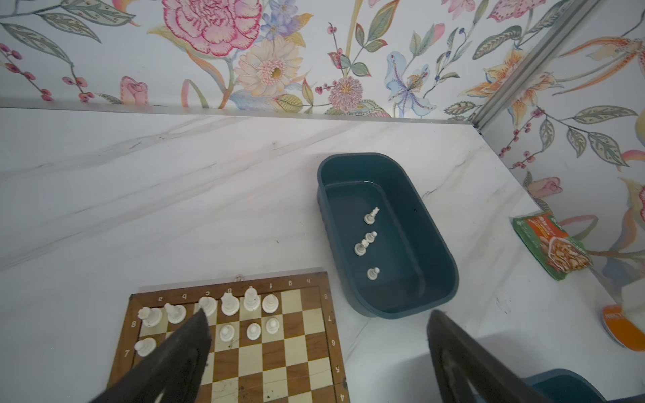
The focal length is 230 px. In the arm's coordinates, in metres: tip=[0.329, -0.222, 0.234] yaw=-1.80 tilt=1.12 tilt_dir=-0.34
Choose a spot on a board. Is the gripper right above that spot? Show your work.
Board: at (285, 367)
Where the gripper would land: (278, 358)
Offset right in the image ≈ 0.009 m
Offset up in the image ≈ -0.008 m
Image right, in the arm's axes = (cos(yaw), sin(yaw)) = (cos(-1.80), sin(-1.80)) = (-0.227, -0.974)
Image up, in the arm's axes = (-sin(yaw), cos(yaw)) = (0.974, -0.227)
Move = offset right * image right + offset up * image up = 0.009 * (-0.227, -0.974) + (-0.008) * (0.974, -0.227) = (-0.010, -0.007) m
Goal = tip + move = (0.329, -0.222) + (-0.010, -0.007) = (0.319, -0.229) m
Distance to move = sqrt((-0.010)^2 + (-0.007)^2) = 0.012 m
Lined up (within 0.02 m)? 0.012 < 0.02, so yes
